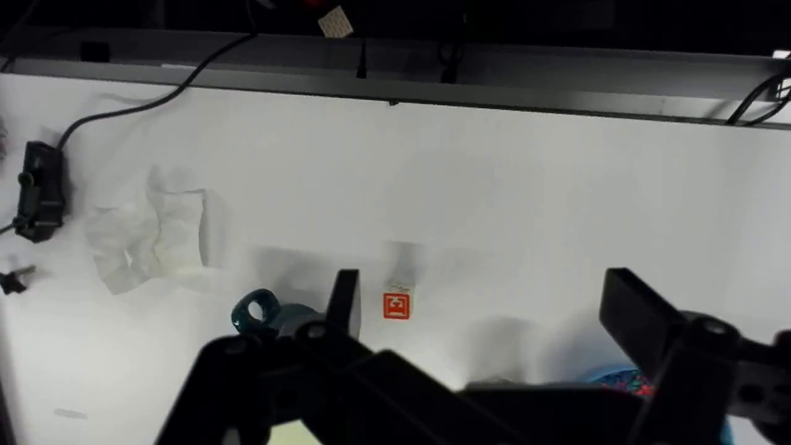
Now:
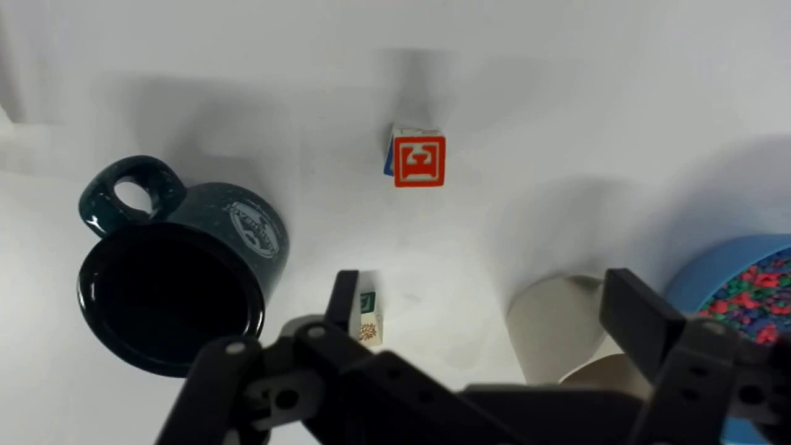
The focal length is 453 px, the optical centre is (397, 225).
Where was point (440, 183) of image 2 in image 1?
[407, 317]
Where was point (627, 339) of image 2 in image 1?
on the gripper
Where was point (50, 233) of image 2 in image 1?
[207, 324]
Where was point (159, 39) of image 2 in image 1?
[278, 231]
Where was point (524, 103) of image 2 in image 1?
[465, 273]
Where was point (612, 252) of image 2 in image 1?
[529, 367]
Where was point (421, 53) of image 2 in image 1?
[408, 244]
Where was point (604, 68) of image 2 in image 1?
[509, 257]
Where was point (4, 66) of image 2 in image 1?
[204, 240]
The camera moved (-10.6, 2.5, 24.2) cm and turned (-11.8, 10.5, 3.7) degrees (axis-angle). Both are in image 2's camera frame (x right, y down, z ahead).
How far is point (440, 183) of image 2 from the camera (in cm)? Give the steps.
Match in image 1: (407, 317)
Lens distortion: small
With the camera's turn undone = (407, 317) rotated by (11.8, -10.5, -3.7) degrees = (327, 225)
Shift in x = 327 - 440 = -113 px
Pixels from centre = 327 - 397 = -70 px
Depth = (focal length * move right - pixels from centre * move ahead) / shift = (453 * (-10.6) - (-70) * 24.2) / (-113) = (-4801.8 - (-1694)) / (-113) = -3107.8 / (-113) = 27.5 cm
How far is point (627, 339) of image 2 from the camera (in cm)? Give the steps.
Match in image 1: it moves with the camera, so can't triangulate
Estimated depth ≈ 14.4 cm
